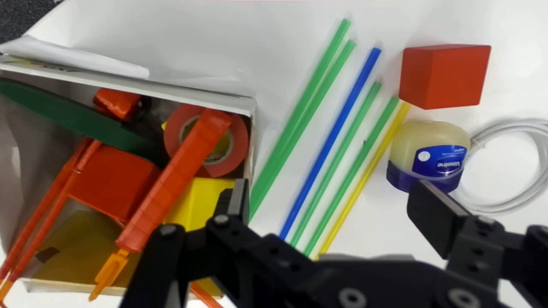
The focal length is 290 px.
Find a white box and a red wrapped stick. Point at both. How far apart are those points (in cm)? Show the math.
White box: pixel (201, 98), depth ≈ 19.9 cm
Red wrapped stick: pixel (175, 179), depth ≈ 22.0 cm
Offset in the image plane ≈ 6.2 cm
Depth offset = 22.0 − 19.9 = 2.1 cm
Total distance = √(offset in the image plane² + depth offset²) = √(6.2² + 2.1²) = 6.5 cm
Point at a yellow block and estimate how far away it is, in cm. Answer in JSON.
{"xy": [205, 197], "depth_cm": 24.0}
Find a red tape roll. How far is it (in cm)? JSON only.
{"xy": [237, 147], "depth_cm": 23.5}
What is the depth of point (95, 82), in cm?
18.4
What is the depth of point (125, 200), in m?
0.227
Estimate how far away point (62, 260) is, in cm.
26.4
